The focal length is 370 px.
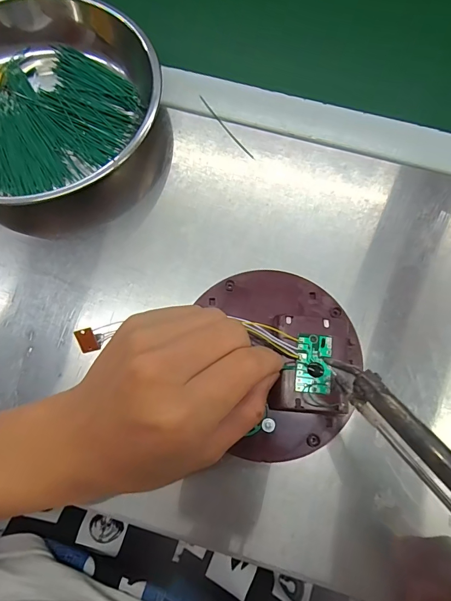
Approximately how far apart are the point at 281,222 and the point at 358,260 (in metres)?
0.063

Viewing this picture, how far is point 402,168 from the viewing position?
0.967 feet

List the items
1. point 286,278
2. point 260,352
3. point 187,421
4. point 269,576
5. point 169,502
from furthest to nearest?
point 169,502 > point 269,576 > point 286,278 > point 260,352 > point 187,421

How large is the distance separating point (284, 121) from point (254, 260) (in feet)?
0.406

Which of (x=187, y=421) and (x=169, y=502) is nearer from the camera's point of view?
(x=187, y=421)

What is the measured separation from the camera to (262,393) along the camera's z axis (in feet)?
0.687

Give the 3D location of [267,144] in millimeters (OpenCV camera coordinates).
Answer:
(34, -124, 299)

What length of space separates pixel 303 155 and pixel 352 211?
0.060 metres

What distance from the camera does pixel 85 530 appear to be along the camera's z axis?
0.339 meters

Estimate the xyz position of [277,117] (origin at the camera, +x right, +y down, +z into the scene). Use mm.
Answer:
(42, -149, 304)

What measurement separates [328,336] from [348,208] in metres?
0.109

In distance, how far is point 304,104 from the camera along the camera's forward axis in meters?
0.307

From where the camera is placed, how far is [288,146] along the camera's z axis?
29.8 centimetres

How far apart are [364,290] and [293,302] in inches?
2.16

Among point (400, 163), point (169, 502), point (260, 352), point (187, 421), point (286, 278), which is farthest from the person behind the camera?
point (169, 502)

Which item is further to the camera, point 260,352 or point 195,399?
point 260,352

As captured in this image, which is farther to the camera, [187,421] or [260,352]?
[260,352]

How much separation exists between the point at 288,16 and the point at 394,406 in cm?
83.4

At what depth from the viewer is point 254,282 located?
10.27 inches

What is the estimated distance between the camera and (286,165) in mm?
293

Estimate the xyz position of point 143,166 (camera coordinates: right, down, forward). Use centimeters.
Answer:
(-7.2, -11.7, 32.7)

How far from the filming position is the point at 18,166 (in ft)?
0.919

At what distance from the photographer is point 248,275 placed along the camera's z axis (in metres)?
0.264
